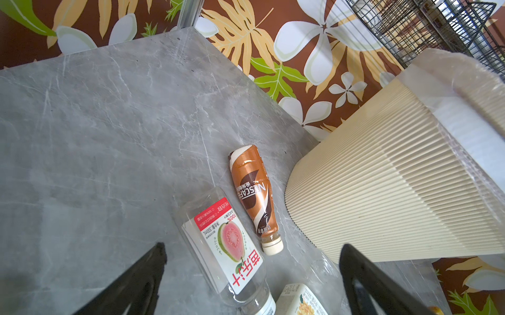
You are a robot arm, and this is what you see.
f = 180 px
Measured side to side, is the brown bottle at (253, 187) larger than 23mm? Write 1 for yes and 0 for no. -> 1
